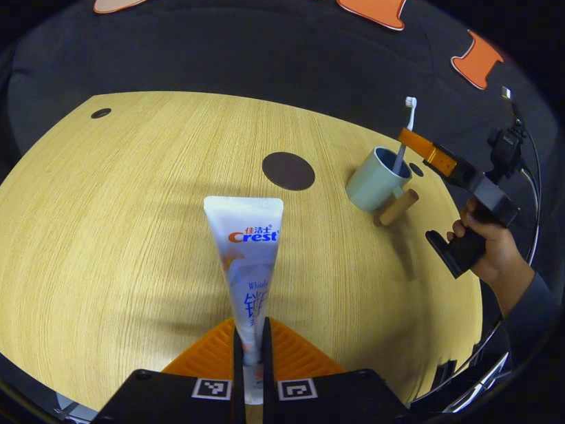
### Which sits closer to the camera, the surface at column 140, row 117 or the surface at column 154, row 281, in this frame?
surface at column 154, row 281

### Can you tell how far the surface at column 202, row 124 is from the camera, in cm? Just the number.
44.4

### Tell me the distance between the camera and the surface at column 126, row 133. Use cm. Just the number.
36.6

